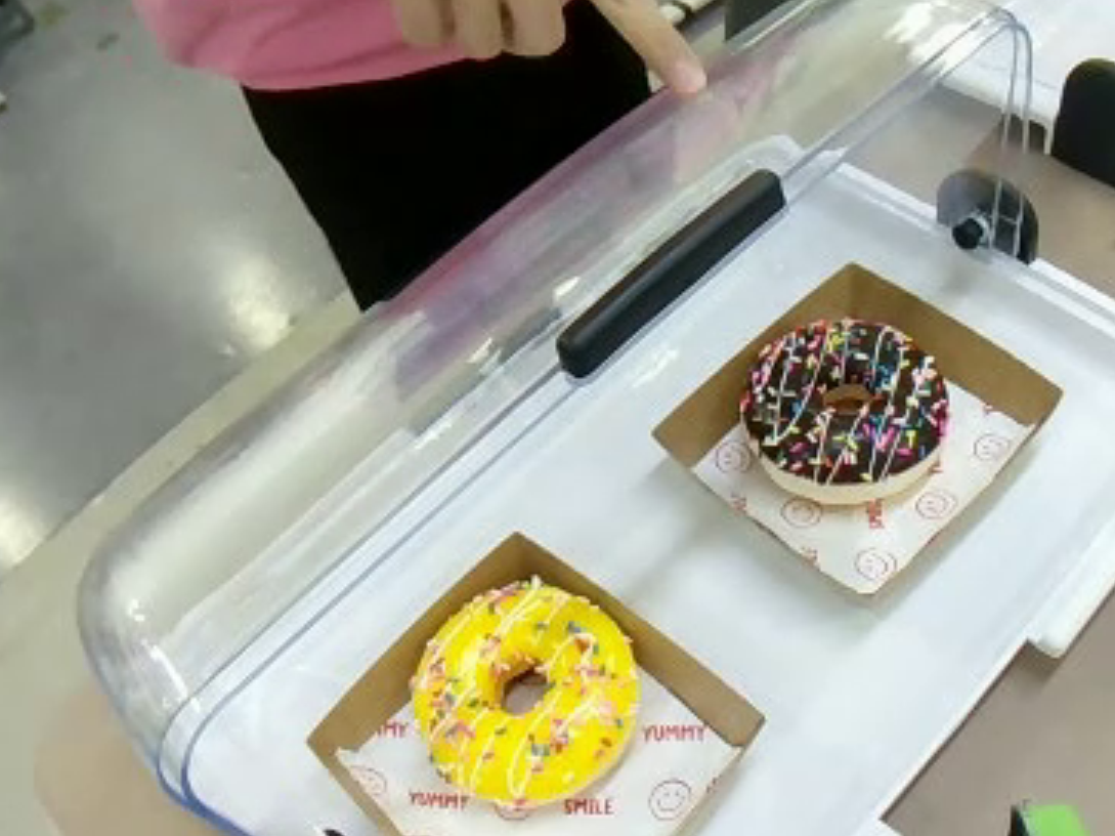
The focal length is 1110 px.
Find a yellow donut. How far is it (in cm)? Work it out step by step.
Pixel: (539, 757)
Endpoints: (423, 730), (633, 660)
Apparent size = √((633 - 423)² + (730 - 660)²) = 221 px
True size ≈ 9.0 cm
Distance from the camera = focal length × true size / apparent size = 1110 × 9.0 / 221 = 45.2 cm
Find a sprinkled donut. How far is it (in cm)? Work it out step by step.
Pixel: (846, 398)
Endpoints: (741, 411), (947, 411)
Apparent size = 947 - 741 = 206 px
True size ≈ 9.2 cm
Distance from the camera = focal length × true size / apparent size = 1110 × 9.2 / 206 = 49.6 cm
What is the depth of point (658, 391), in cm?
54.5
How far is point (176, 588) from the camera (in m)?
0.317
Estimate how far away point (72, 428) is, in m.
1.812
